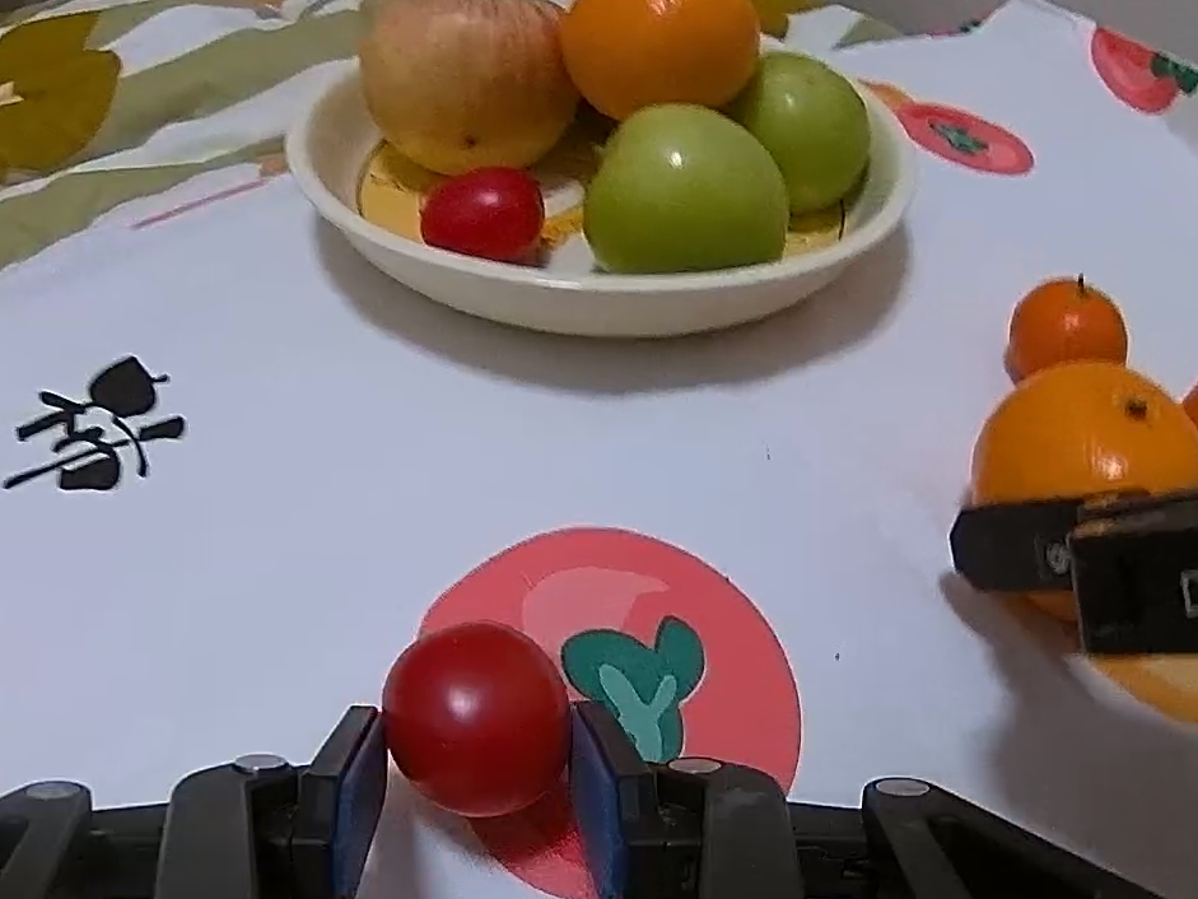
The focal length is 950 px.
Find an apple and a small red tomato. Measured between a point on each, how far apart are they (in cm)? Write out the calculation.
Apple: pixel (686, 195), depth: about 22.8 cm
Small red tomato: pixel (475, 707), depth: about 14.4 cm
Offset in the image plane: about 12.3 cm
Depth offset = 22.8 - 14.4 = 8.4 cm
Straight-line distance = sqrt(offset in the image plane^2 + depth offset^2) = sqrt(12.3^2 + 8.4^2) = 14.9 cm
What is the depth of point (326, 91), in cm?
30.0
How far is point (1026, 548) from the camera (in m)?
0.158
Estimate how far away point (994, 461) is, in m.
0.189
